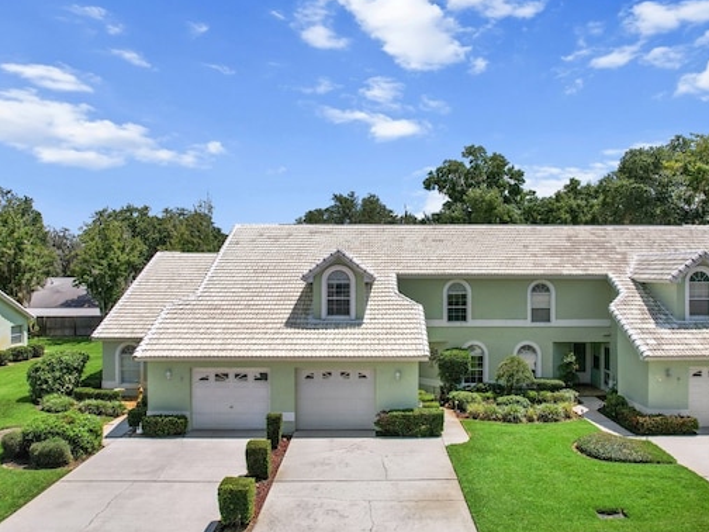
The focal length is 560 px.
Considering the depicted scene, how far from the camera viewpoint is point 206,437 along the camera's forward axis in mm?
18233

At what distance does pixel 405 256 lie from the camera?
24.4 m

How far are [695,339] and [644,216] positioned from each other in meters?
30.3

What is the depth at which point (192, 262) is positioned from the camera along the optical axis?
90.1 ft

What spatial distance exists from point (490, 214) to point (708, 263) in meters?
31.1

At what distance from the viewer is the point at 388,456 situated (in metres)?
16.1

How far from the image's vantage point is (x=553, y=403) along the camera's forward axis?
20728 mm

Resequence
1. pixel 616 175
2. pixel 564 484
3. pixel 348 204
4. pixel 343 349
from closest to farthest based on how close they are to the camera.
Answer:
pixel 564 484 < pixel 343 349 < pixel 616 175 < pixel 348 204

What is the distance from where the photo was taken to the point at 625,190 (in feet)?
150

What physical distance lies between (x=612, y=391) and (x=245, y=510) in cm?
1519

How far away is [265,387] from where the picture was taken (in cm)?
1892

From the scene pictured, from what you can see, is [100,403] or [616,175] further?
[616,175]

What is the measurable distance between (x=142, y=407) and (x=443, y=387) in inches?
437

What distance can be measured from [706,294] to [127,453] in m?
20.1

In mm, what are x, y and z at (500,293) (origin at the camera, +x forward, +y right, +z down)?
(23570, 6168, 1162)

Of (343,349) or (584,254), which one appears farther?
(584,254)

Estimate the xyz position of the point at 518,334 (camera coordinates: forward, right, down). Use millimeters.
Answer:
(23455, 6914, 2877)

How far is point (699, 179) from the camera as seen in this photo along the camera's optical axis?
3327 cm

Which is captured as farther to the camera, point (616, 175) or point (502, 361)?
point (616, 175)

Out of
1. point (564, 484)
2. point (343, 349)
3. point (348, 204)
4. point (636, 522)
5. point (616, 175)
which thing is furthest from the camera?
point (348, 204)

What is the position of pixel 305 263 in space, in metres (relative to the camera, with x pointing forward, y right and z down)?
(23.48, -2.00, -0.09)

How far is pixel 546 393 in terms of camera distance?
21200mm

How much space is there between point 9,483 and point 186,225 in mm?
35232
